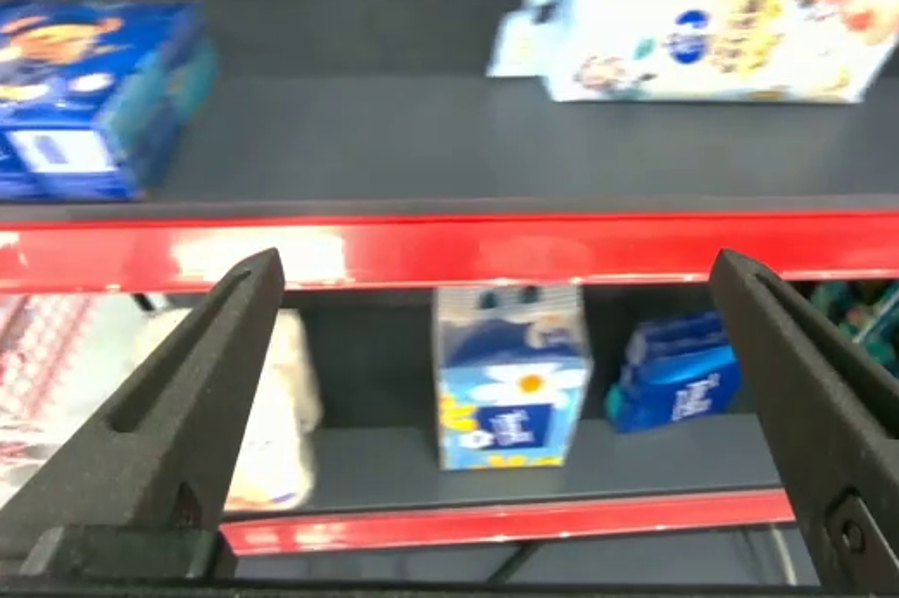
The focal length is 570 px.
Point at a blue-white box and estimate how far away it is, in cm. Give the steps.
Position in the image: (508, 392)
Opposite edges: (436, 379), (591, 373)
Apparent size = sqrt((591 - 436)**2 + (379 - 373)**2) = 155 px
Physical size ~ 13.9 cm
Depth = focal length * physical size / apparent size = 570 * 13.9 / 155 = 51.1 cm
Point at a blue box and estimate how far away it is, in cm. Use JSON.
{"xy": [47, 90], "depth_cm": 27.3}
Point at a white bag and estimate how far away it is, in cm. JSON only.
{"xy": [270, 411], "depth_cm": 50.3}
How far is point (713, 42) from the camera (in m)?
0.333
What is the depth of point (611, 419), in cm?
65.9
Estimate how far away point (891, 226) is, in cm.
30.6
